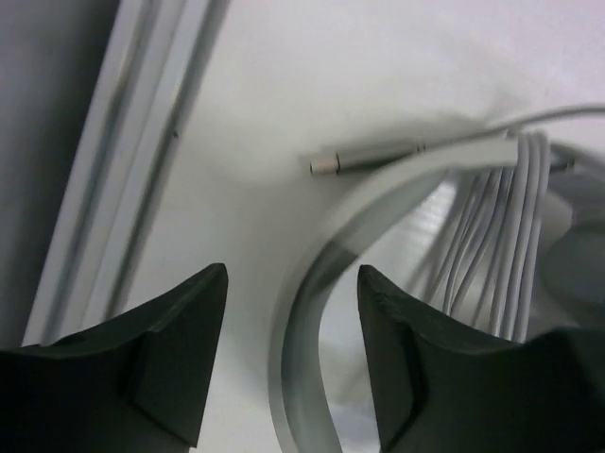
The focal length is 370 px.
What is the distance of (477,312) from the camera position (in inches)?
7.81

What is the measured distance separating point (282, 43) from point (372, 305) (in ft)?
0.398

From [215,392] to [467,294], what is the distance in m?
0.148

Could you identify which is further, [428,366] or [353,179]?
[353,179]

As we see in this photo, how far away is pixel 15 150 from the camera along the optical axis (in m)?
0.187

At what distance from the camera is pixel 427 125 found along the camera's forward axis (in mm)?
176

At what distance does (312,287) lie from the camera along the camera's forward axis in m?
0.147

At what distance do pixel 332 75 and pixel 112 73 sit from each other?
10.2cm

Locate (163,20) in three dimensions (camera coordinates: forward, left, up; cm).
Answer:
(16.5, 6.4, 9.6)

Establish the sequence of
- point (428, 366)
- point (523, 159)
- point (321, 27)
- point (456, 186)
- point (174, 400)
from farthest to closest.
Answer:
point (456, 186) → point (321, 27) → point (523, 159) → point (174, 400) → point (428, 366)

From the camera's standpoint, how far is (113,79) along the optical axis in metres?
0.171

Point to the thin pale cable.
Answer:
[501, 226]

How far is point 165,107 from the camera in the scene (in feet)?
0.558

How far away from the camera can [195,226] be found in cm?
18.0

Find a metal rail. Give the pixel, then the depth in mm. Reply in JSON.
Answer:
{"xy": [123, 170], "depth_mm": 179}

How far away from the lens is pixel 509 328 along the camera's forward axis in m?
0.138

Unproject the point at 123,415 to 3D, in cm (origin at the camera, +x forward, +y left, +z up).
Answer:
(6.8, 3.4, -3.4)

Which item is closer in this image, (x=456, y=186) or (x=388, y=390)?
(x=388, y=390)

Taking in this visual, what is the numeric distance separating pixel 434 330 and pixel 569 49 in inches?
6.72
